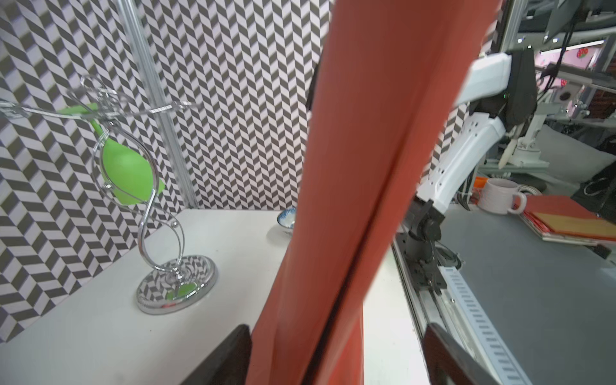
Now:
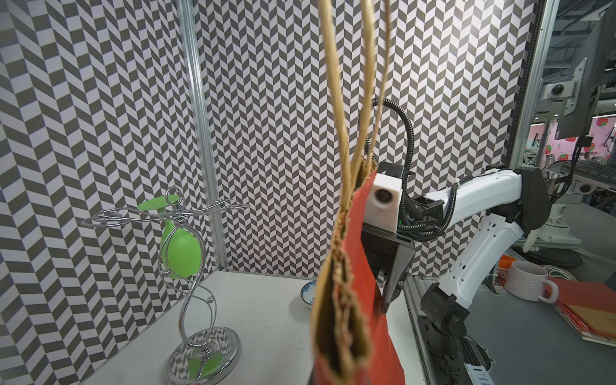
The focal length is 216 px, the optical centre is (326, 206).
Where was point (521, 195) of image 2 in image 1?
[508, 83]
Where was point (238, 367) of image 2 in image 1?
[215, 287]
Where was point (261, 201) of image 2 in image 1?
[226, 129]
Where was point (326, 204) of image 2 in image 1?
[299, 128]
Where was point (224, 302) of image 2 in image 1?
[196, 236]
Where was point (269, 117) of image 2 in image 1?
[221, 15]
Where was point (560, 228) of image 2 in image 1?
[532, 152]
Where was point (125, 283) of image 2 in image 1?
[68, 215]
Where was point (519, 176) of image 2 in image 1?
[509, 58]
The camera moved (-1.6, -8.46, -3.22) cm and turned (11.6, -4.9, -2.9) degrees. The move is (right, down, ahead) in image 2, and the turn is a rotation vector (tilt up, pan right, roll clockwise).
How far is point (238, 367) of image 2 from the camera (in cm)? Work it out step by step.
Same point in image 1: (215, 287)
Lens distortion: small, but non-square pixels can throw off triangulation
Depth by eye: about 46.7 cm
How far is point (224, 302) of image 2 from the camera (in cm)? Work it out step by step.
Same point in image 1: (196, 236)
Lens distortion: small, but non-square pixels can throw off triangulation
Depth by eye: about 65.0 cm
